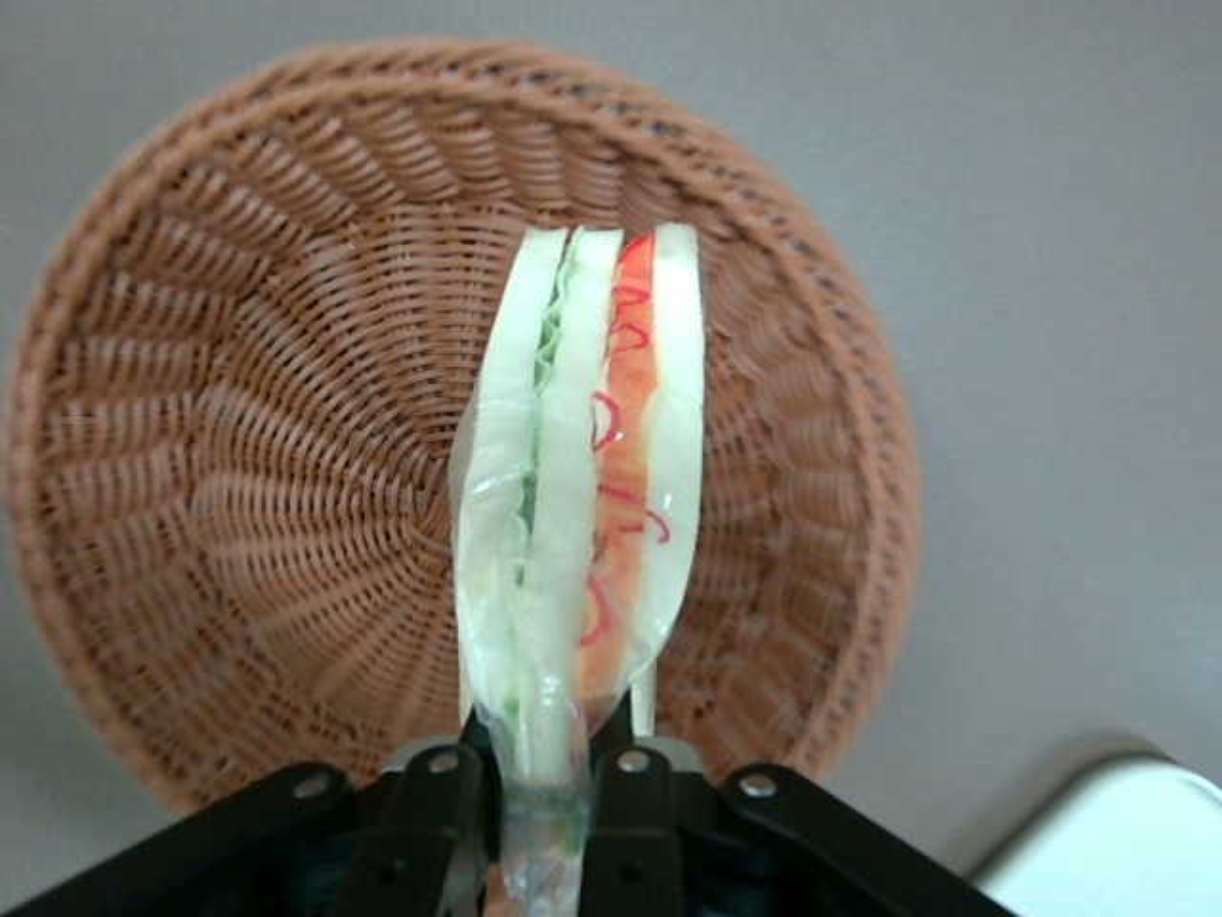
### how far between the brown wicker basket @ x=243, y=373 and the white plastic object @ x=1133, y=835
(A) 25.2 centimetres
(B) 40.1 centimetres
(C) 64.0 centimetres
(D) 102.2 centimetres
(B)

